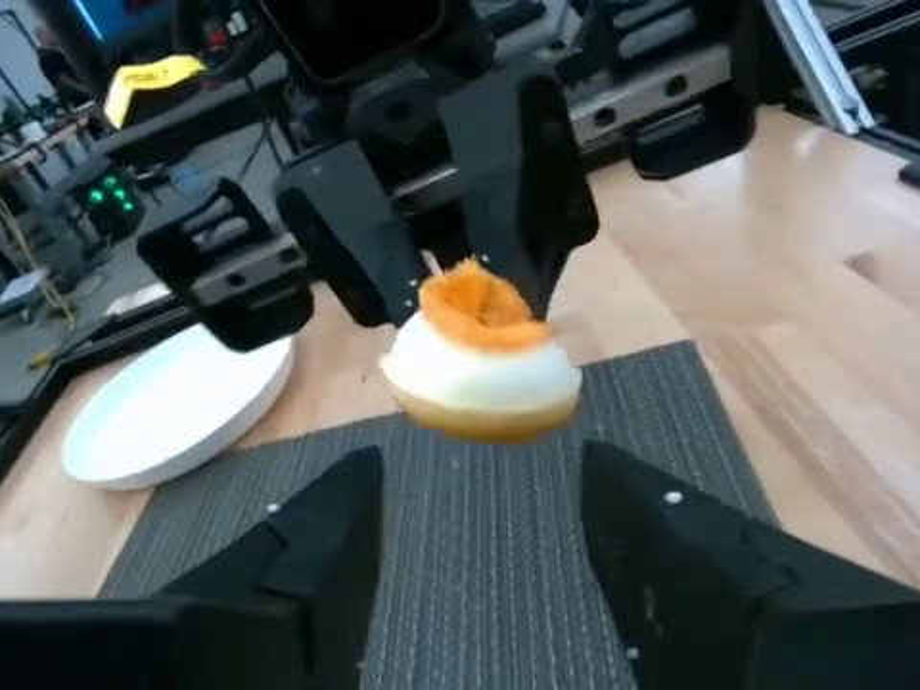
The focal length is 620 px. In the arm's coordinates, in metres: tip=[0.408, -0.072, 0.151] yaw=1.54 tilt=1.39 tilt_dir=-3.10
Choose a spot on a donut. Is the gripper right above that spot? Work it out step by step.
Donut: at (482, 374)
Where the gripper would land: (476, 460)
Error right in the picture: about 0.006 m
Error up in the picture: about 0.002 m
Picture right, in the arm's axes = (cos(yaw), sin(yaw)) = (cos(1.54), sin(1.54)) = (0.031, 1.000)
Picture up, in the arm's axes = (-sin(yaw), cos(yaw)) = (-1.000, 0.031)
Move = error right * picture right + error up * picture up = 0.006 * (0.031, 1.000) + 0.002 * (-1.000, 0.031) = (-0.002, 0.006) m
Target = tip + move = (0.408, -0.072) + (-0.002, 0.006) = (0.406, -0.066) m
Length of the move = sqrt((-0.002)^2 + 0.006^2) = 0.006 m
Lined up (within 0.02 m)? 0.006 < 0.02, so yes
